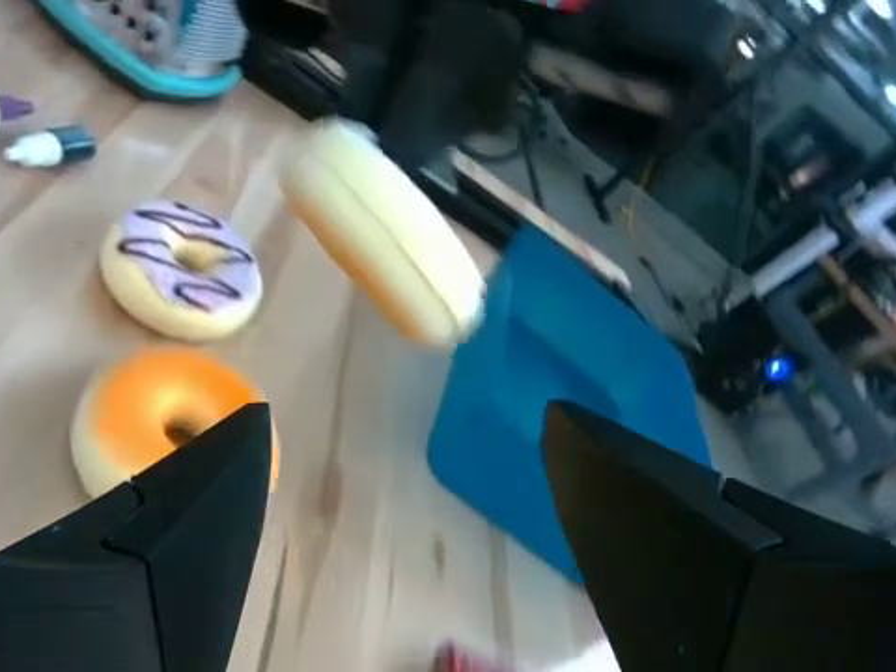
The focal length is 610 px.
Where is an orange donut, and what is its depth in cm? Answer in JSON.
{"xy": [170, 391], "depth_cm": 24.6}
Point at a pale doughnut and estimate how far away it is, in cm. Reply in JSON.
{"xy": [378, 224], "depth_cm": 17.0}
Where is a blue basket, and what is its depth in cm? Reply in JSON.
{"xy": [560, 346], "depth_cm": 53.6}
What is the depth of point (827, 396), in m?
2.91
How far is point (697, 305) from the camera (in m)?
4.03
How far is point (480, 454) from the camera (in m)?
0.33
